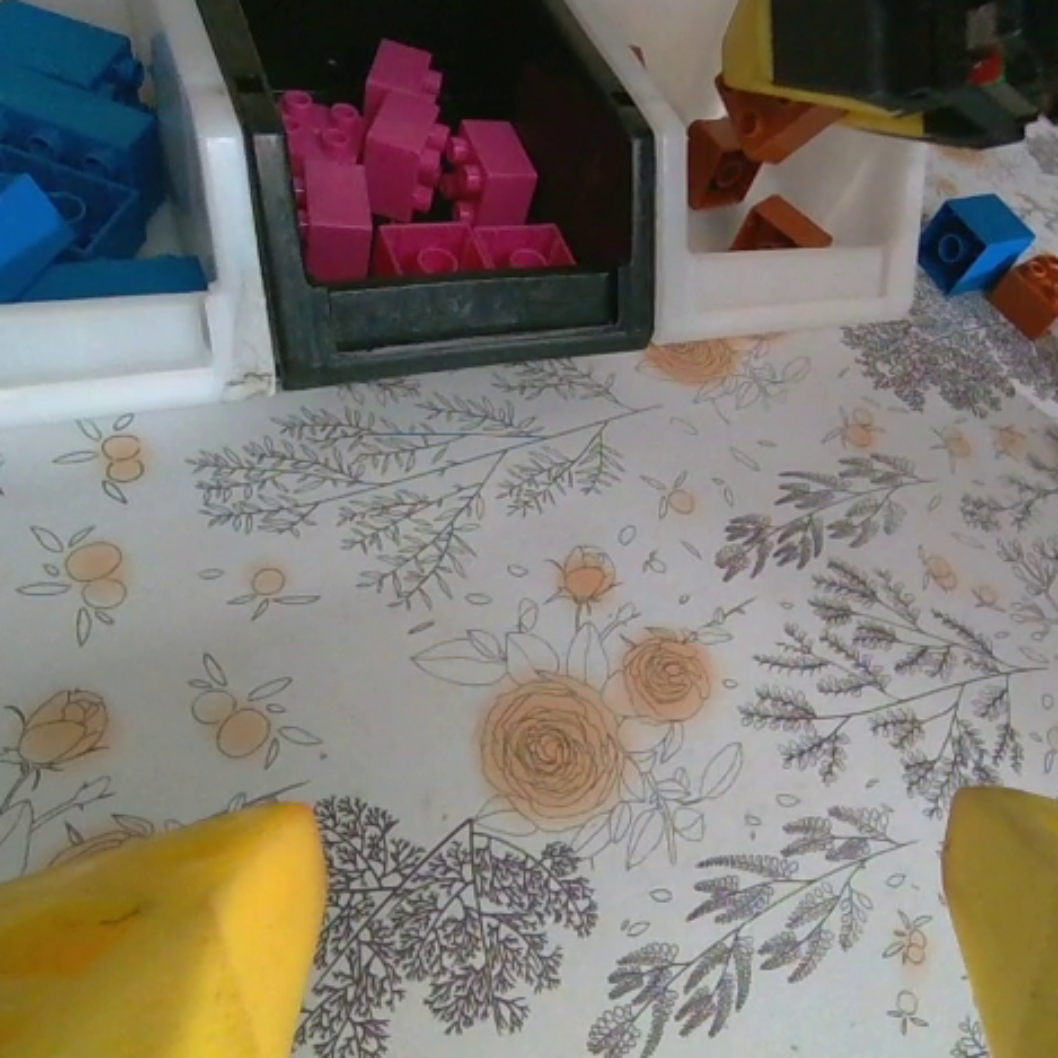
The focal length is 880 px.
- Estimate the blue lego at pixel <975, 240>'s real width, not how big it looks in the image. Answer in m. Use a full sentence.
- Edge to edge, the blue lego at pixel <975, 240> spans 0.048 meters.
- I'd like the distance from the camera to the blue lego at pixel <975, 240>. Answer in m. Use a full sentence.
- The estimated depth of the blue lego at pixel <975, 240> from the camera is 0.400 meters.
